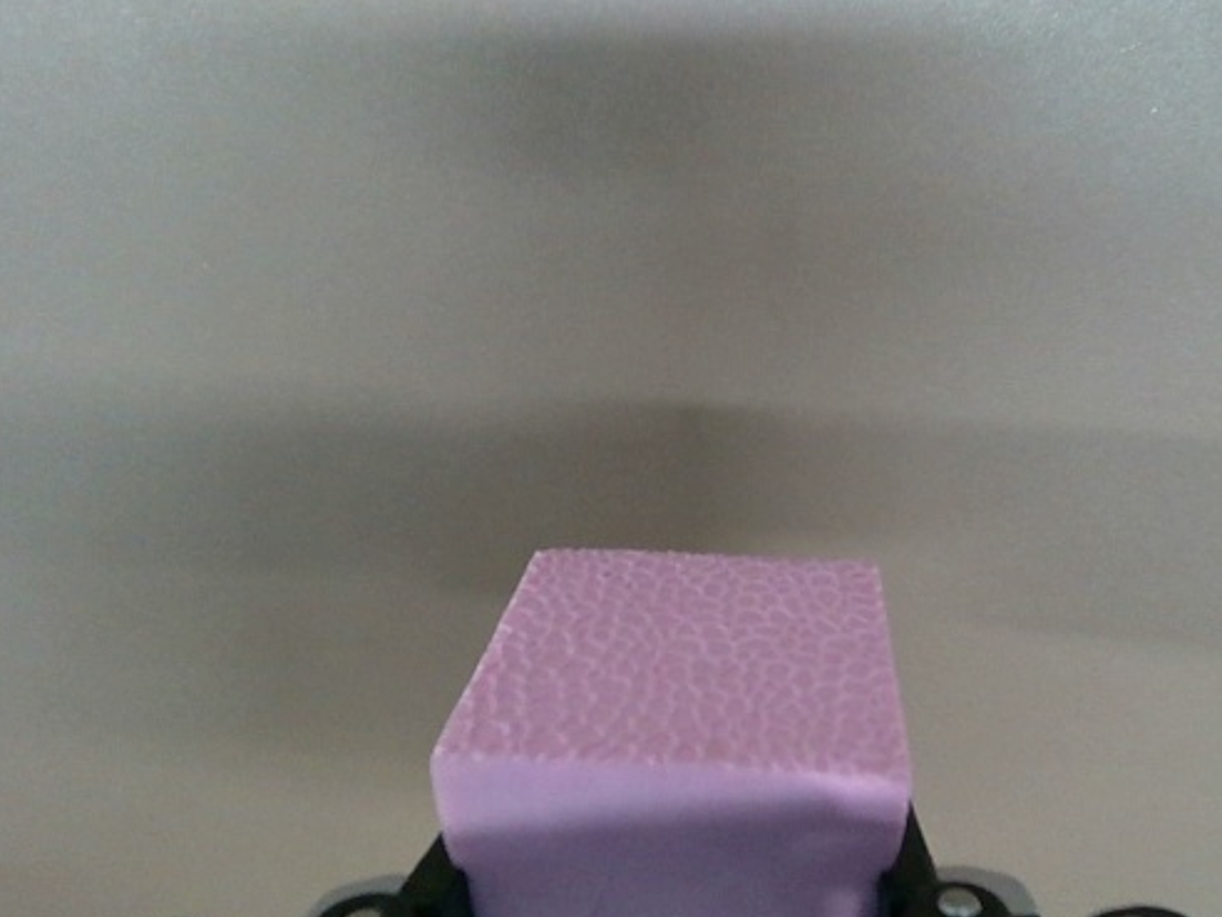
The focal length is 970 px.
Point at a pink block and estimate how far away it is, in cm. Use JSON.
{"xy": [674, 789], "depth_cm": 11.9}
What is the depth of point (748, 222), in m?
0.250
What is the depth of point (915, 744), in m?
0.313
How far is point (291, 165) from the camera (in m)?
0.257
